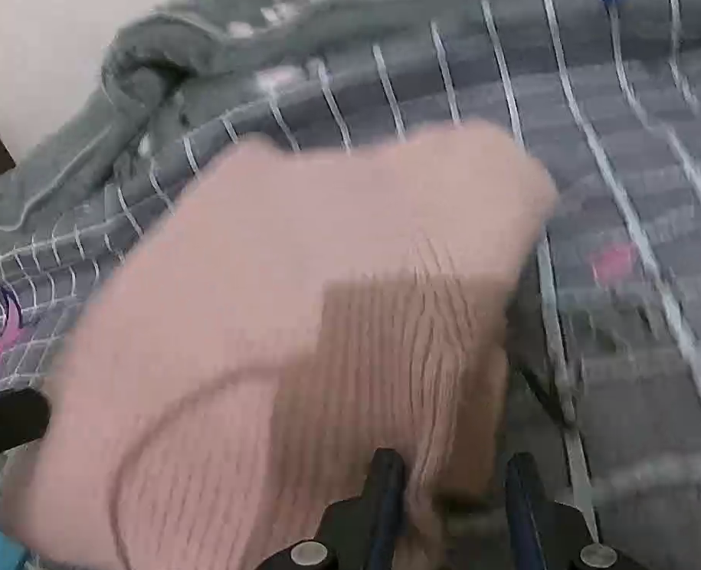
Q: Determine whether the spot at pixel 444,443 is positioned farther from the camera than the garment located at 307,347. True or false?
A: False
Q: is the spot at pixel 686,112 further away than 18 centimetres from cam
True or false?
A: True
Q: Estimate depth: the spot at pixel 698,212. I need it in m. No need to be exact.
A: It's 0.16 metres away.
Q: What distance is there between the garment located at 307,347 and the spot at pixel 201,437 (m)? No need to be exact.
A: I'd say 0.04 metres.
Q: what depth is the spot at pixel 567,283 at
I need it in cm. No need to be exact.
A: 17 centimetres, roughly.
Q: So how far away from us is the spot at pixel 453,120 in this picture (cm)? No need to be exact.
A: It's roughly 33 centimetres from the lens.
